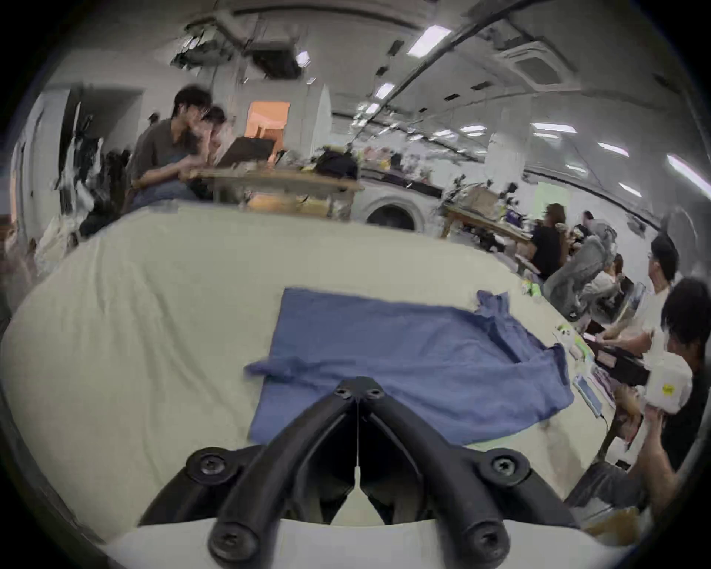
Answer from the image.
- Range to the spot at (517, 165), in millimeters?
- The depth is 4503 millimeters.
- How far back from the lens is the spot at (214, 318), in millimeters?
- The spot at (214, 318) sits about 291 millimeters away.
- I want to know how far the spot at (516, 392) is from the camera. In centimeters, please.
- I'd say 27.6 centimeters.
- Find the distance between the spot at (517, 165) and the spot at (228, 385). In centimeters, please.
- About 763.3 centimeters apart.
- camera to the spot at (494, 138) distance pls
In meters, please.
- Maybe 4.503 meters.
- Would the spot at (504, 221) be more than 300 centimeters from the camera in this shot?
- Nope
